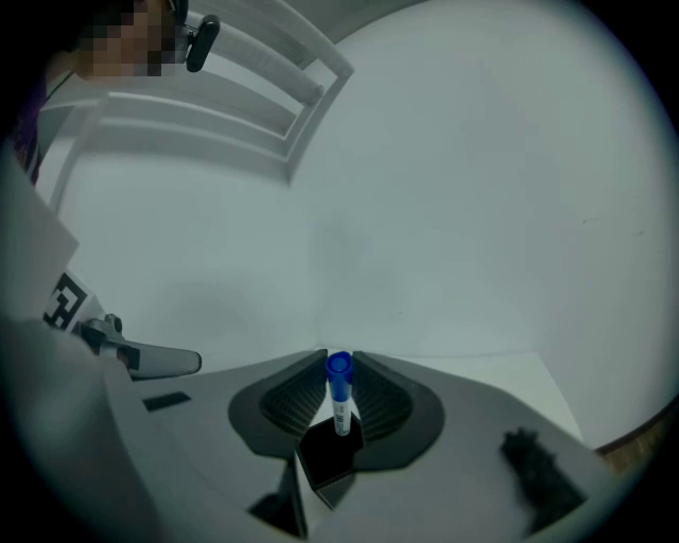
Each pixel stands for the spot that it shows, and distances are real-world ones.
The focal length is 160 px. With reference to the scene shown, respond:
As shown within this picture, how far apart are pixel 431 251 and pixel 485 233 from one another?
15.1 cm

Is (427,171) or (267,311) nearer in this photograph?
(427,171)

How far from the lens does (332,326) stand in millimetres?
657

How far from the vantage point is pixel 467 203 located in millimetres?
337

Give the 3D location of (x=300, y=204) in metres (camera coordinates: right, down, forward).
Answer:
(-0.187, -0.310, 0.710)

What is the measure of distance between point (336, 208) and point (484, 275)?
1.723ft

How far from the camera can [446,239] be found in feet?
1.254

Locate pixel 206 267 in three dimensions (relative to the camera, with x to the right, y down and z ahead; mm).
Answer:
(-438, -7, 434)

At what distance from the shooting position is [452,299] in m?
0.383

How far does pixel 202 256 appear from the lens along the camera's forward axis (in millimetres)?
427

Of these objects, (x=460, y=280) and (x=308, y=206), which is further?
(x=308, y=206)

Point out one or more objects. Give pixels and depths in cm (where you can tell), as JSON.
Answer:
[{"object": "holder", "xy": [327, 455]}, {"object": "barrel", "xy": [341, 401], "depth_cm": 10.4}]

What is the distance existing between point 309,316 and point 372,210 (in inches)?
20.96

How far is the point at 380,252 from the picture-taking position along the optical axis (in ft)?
1.651

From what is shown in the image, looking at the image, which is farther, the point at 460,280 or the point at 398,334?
the point at 398,334

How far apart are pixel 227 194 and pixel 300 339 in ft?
2.215

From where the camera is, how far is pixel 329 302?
2.146 feet

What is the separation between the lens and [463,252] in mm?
359
